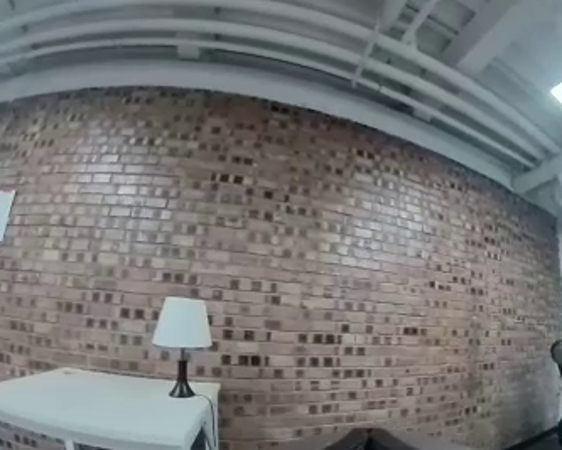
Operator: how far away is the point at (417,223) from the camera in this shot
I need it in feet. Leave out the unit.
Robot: 4.8
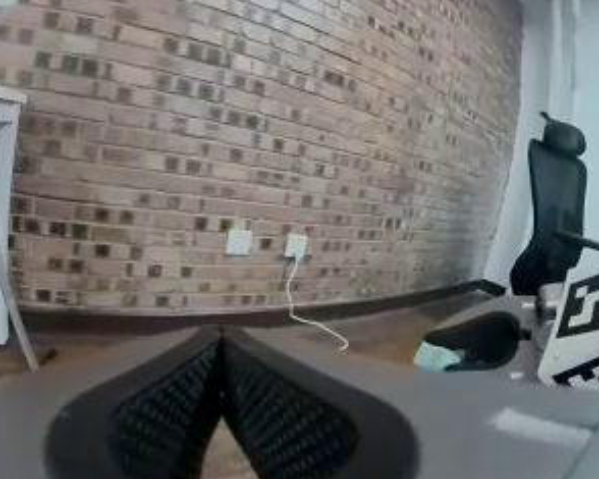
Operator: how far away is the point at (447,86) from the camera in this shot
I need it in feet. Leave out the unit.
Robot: 5.0
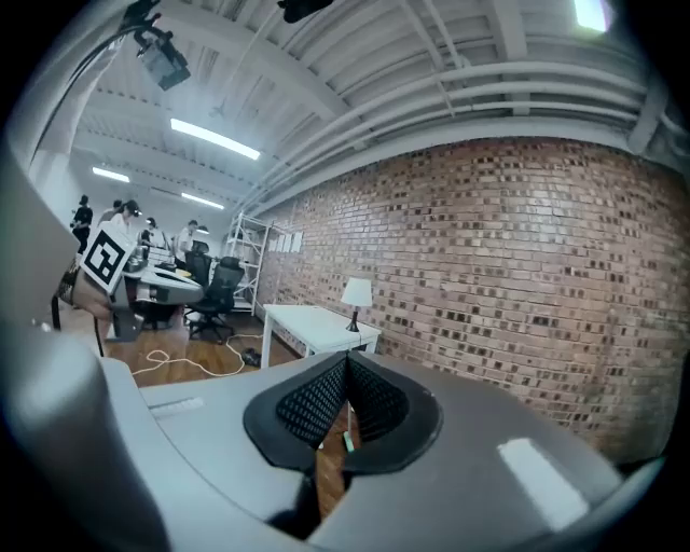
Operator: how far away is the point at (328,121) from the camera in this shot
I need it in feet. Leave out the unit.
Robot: 4.5
